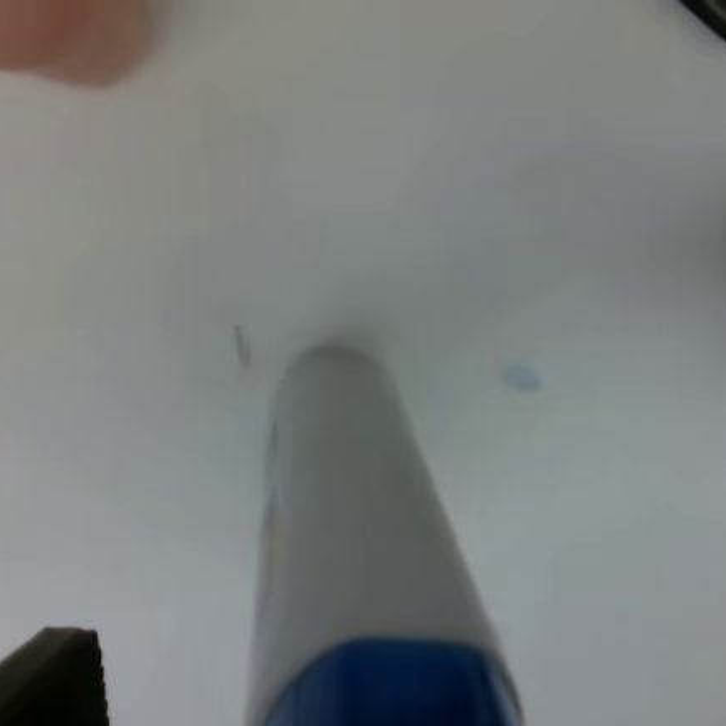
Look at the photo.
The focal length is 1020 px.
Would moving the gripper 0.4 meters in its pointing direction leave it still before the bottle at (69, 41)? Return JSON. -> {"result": false}
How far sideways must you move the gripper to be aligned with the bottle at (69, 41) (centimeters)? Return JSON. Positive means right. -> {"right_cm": -7.9}
